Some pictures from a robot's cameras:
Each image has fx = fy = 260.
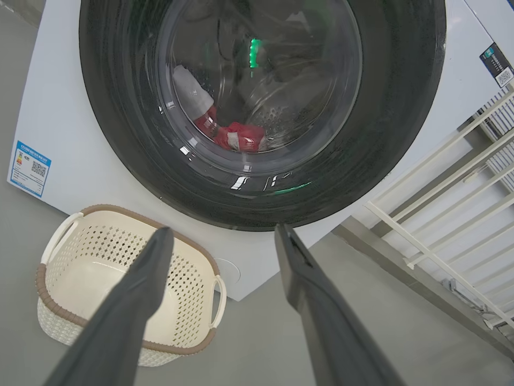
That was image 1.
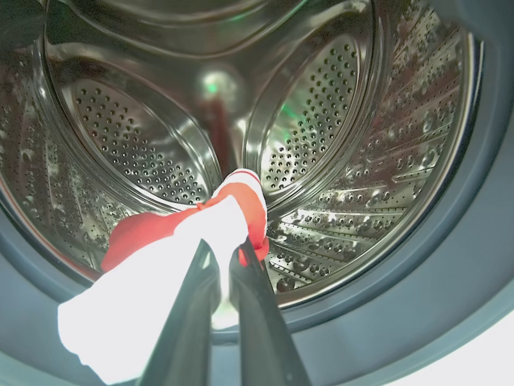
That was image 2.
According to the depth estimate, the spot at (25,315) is 13.0 cm from the camera.
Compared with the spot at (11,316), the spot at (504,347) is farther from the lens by 6.2 cm.
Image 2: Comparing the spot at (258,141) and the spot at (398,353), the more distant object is the spot at (258,141).
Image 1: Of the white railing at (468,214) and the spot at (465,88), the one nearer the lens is the spot at (465,88).
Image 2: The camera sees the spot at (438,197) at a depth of 19.2 cm.
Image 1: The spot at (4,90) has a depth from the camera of 61.3 cm.
